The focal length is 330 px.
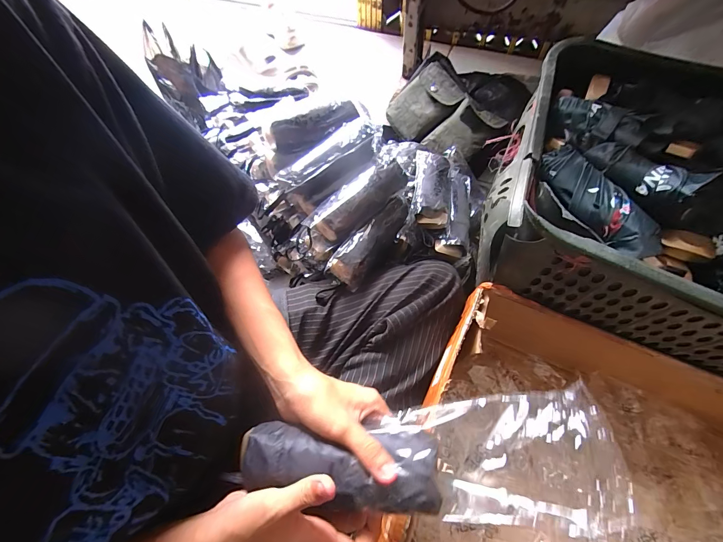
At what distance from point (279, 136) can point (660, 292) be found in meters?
0.540

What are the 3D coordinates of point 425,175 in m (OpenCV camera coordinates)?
(0.116, -0.173, 0.591)

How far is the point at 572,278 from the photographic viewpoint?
40.3 centimetres

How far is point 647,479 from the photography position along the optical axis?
0.464m

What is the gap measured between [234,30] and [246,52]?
0.092 metres

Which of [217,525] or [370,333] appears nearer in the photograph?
[217,525]

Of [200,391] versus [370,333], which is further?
[370,333]

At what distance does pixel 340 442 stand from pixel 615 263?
0.321 metres

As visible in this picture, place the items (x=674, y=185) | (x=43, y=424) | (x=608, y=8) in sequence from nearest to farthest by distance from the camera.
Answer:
(x=43, y=424) < (x=674, y=185) < (x=608, y=8)

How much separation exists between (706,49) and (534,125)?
42.6 cm

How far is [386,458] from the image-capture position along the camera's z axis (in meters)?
0.262

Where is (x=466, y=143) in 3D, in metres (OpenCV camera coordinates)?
(0.232, -0.281, 0.723)

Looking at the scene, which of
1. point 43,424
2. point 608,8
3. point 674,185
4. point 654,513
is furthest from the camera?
point 608,8

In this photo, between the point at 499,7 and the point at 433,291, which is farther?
the point at 499,7

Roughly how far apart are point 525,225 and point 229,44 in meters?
1.366

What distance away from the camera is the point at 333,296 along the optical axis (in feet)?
1.704

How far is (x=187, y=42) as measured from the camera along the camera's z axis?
1.298m

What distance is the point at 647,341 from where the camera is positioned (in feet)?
1.385

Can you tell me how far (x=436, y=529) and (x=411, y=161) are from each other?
0.627 metres

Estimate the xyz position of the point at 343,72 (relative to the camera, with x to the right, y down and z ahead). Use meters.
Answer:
(-0.076, -0.823, 1.356)

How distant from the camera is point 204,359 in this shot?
11.30 inches

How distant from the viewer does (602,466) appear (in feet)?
0.784

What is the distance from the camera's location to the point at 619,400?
52.7 cm
